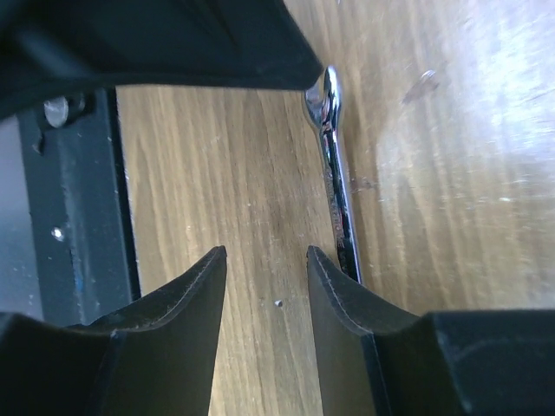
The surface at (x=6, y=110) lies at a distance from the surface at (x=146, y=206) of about 16.0 cm.
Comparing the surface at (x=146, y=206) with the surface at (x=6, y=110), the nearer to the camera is the surface at (x=6, y=110).
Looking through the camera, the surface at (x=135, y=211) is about 23.1 cm away.
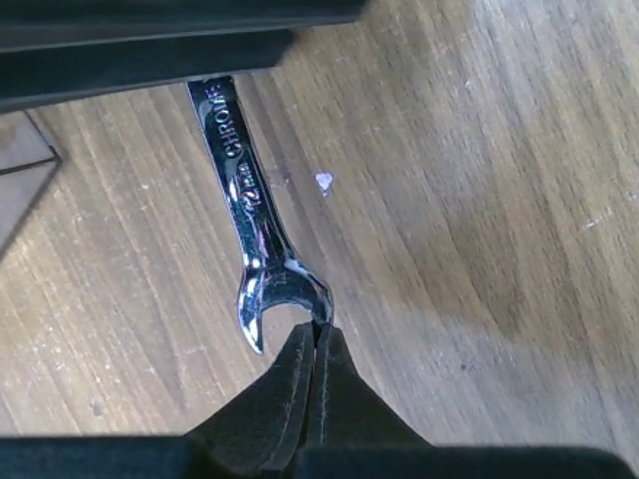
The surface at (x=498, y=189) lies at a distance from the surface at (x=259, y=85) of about 7.2 cm.
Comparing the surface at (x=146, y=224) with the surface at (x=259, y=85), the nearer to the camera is the surface at (x=259, y=85).
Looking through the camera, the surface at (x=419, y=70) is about 13.8 cm away.
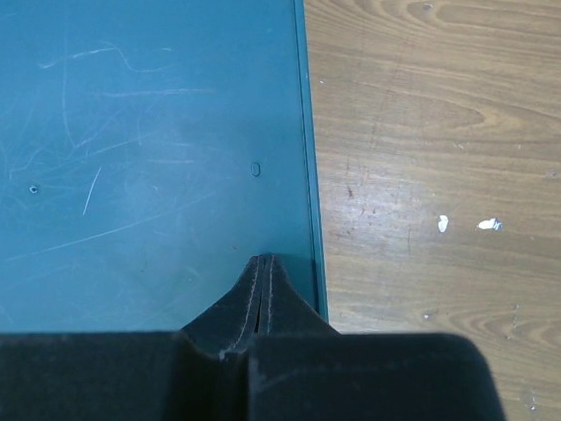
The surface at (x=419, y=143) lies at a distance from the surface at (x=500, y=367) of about 19.1 cm.
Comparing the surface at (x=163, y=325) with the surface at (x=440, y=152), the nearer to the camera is the surface at (x=163, y=325).
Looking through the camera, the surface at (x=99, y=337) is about 3.5 cm away.
